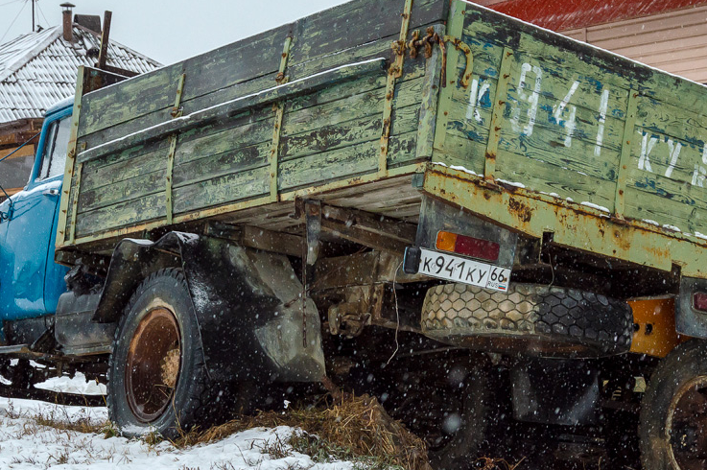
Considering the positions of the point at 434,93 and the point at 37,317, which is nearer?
the point at 434,93

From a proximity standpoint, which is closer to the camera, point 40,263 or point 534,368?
point 534,368

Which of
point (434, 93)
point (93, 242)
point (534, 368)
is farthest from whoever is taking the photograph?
point (93, 242)

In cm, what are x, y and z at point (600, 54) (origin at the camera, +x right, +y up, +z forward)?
(116, 85, 520)

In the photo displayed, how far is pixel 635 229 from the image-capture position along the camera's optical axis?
533cm

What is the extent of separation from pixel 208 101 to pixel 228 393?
169 cm

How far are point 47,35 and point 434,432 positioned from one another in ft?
67.1

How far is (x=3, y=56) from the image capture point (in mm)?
26029

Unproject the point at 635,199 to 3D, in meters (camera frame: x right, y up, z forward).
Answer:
(1.36, 0.17, 5.33)

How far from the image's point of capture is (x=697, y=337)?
5517mm

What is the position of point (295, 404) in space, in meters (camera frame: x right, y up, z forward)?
(-0.36, -1.06, 6.86)

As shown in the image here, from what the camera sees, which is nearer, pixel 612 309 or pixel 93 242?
pixel 612 309

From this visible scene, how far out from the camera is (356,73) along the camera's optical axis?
507cm

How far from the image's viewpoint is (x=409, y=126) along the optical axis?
475cm

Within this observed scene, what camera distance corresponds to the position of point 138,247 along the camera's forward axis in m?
6.75

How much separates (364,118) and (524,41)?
2.61ft

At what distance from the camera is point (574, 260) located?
18.5ft

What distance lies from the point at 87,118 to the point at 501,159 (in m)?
3.43

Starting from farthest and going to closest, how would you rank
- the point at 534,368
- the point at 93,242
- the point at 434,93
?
the point at 93,242
the point at 534,368
the point at 434,93

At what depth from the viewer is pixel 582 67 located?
516 cm

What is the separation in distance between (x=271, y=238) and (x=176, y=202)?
59cm

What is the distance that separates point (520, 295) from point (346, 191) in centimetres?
94

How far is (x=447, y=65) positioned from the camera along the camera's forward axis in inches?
184
